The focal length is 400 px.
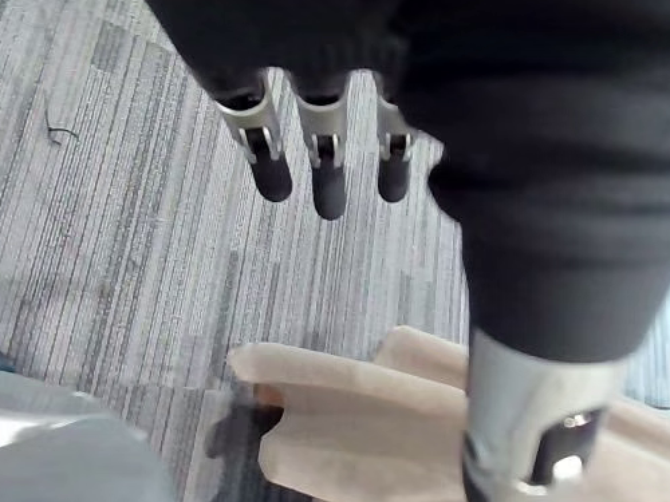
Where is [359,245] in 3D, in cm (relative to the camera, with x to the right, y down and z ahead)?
(5.0, -1.0, 79.1)

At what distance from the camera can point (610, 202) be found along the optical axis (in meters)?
0.05

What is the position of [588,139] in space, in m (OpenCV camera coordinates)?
(0.030, -0.013, 0.047)

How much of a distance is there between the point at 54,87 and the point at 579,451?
2.146ft

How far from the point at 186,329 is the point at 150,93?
13.29 inches

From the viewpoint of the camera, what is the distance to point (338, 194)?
188 millimetres

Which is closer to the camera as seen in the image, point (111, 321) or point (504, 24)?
point (504, 24)

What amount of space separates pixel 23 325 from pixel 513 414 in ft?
1.89

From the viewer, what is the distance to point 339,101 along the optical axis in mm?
131

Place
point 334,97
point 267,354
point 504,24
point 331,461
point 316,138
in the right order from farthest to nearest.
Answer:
point 267,354 → point 331,461 → point 316,138 → point 334,97 → point 504,24

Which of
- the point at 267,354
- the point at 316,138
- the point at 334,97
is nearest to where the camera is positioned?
the point at 334,97

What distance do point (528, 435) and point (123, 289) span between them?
577 mm

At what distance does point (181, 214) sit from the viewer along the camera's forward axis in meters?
0.61

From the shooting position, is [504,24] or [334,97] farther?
[334,97]

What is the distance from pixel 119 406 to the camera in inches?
20.98

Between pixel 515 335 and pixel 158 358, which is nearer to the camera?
pixel 515 335

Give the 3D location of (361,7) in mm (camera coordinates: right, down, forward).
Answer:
(4, -36, 62)

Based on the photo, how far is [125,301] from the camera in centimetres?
55.2

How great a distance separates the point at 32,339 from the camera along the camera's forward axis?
1.616 feet

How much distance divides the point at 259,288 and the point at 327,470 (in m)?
0.31

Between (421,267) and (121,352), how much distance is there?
0.59 metres

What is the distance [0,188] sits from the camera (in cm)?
49.6

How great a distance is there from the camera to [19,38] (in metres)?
0.53
